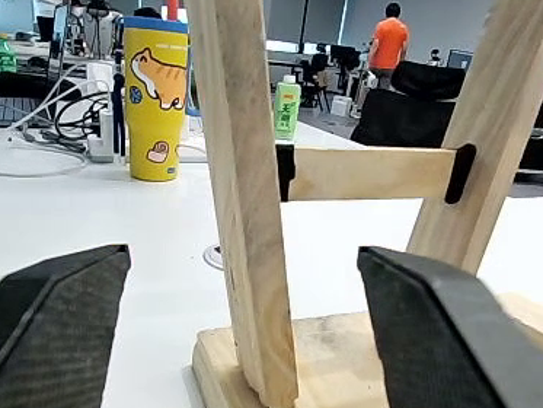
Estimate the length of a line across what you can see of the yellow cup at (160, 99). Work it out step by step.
Real span ≈ 8.0 cm
Opposite edges: (124, 99), (184, 99)
Span in pixels = 184 − 124 = 60 px
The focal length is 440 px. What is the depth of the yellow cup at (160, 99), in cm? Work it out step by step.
Distance = focal length × real span ÷ span in pixels = 440 × 8.0 ÷ 60 = 58.7 cm
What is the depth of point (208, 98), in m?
0.176
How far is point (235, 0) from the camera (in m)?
0.151
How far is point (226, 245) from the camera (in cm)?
19.9
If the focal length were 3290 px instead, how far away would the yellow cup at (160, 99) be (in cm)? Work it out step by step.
Distance = focal length × real span ÷ span in pixels = 3290 × 8.0 ÷ 60 = 438.7 cm
